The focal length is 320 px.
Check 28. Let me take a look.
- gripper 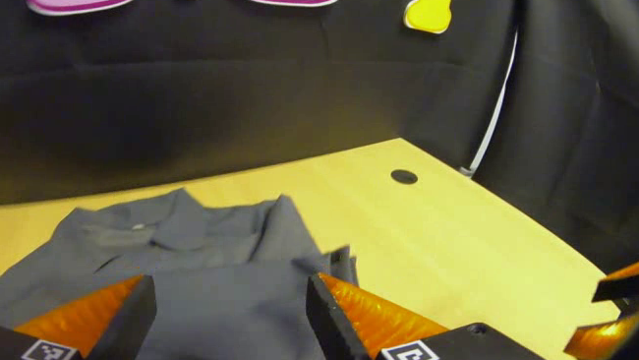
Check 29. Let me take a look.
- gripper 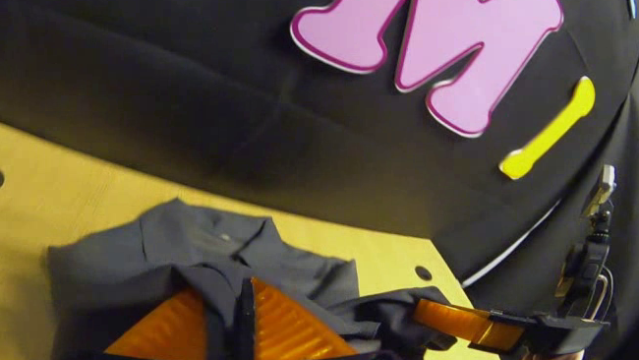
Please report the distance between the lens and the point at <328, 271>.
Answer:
49.2 cm
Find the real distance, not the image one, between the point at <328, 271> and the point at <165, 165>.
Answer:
31.4 cm
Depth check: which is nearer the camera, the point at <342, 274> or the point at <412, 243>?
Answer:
the point at <342, 274>
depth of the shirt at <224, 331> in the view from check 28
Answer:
26.1 cm
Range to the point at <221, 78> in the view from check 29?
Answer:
29.9 cm
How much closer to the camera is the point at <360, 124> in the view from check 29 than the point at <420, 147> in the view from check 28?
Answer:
36.7 cm
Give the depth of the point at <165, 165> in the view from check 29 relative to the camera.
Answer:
40.5 cm
